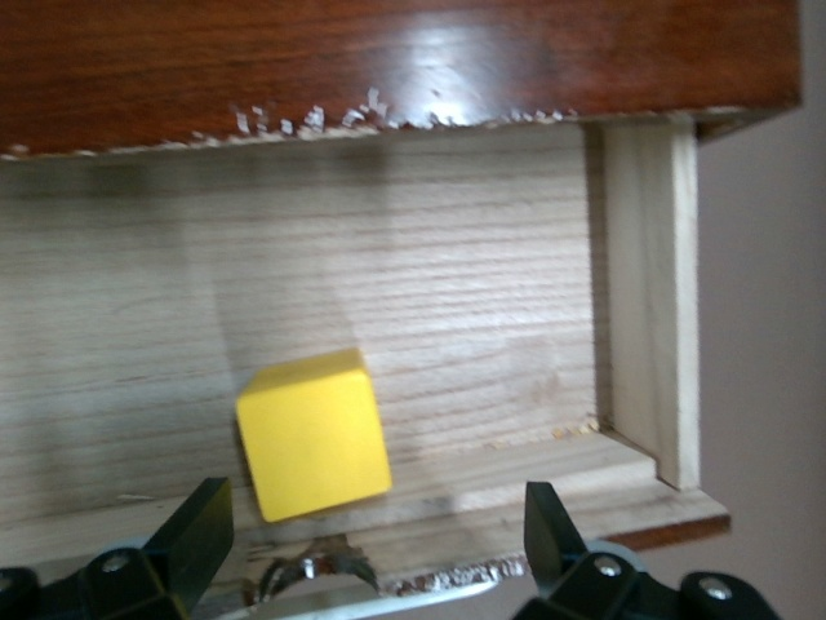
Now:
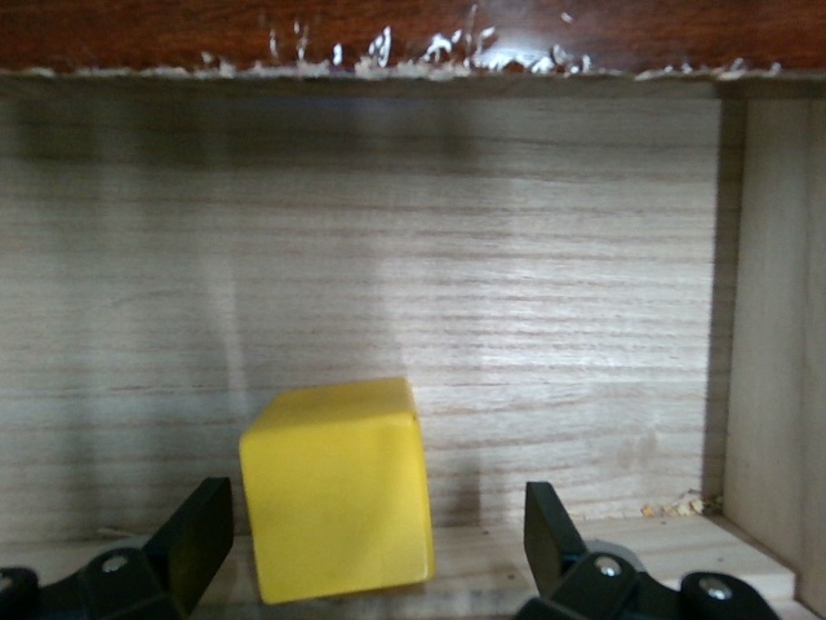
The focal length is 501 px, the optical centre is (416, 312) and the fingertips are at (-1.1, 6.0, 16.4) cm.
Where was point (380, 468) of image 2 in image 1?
[344, 413]
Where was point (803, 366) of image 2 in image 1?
[649, 309]
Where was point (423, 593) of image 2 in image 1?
[386, 505]
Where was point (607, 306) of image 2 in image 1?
[510, 277]
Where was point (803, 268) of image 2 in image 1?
[644, 237]
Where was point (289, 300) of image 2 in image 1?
[259, 295]
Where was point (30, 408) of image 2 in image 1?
[50, 404]
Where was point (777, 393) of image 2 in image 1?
[637, 331]
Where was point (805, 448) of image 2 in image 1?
[656, 369]
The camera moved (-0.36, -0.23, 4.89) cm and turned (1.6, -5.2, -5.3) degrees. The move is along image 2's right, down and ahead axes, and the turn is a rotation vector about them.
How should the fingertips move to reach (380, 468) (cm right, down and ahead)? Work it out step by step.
Same point in image 1: (344, 413)
Lens distortion: small
Corrected for the turn = (344, 413) rotated by (-1.6, 5.2, 5.3) degrees = (380, 422)
Disparity in y = 422 - 468 = -46 px
Pixels from centre = 422 - 312 = 110 px
Depth = (focal length × move down - pixels from centre × move ahead) / disparity = (501 × (-0.23) - 110 × 4.89) / (-46) = (-115.23 - 537.9) / (-46) = -653.13 / (-46) = 14.2 cm
Right of the camera = (x - centre x) × depth / focal length = (380 - 416) × 14.2 / 501 = -1.0 cm
Down from the camera = (y - centre y) × depth / focal length = (468 - 312) × 14.2 / 501 = 4.4 cm
Offset = (right, down, depth) - fingertips = (-1.0, 4.4, 14.2) - (-1.1, 6.0, 16.4) = (0.1, -1.6, -2.2) cm
Is that point where the fingertips would close? maybe
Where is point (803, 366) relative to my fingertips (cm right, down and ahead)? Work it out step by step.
Same point in image 1: (649, 309)
Lens distortion: small
Corrected for the turn = (649, 309) rotated by (-1.6, 5.2, 5.3) degrees = (706, 348)
Disparity in x = 706 - 803 = -97 px
Pixels from centre = 706 - 416 = 290 px
Depth = (focal length × move right - pixels from centre × move ahead) / disparity = (501 × (-0.36) - 290 × 4.89) / (-97) = (-180.36 - 1418.1) / (-97) = -1598.46 / (-97) = 16.5 cm
Right of the camera ≈ 12.9 cm
Down from the camera ≈ 1.8 cm
Offset = (right, down, depth) - fingertips = (12.9, 1.8, 16.5) - (-1.1, 6.0, 16.4) = (14.0, -4.2, 0.1) cm
Is that point where the fingertips would close? no
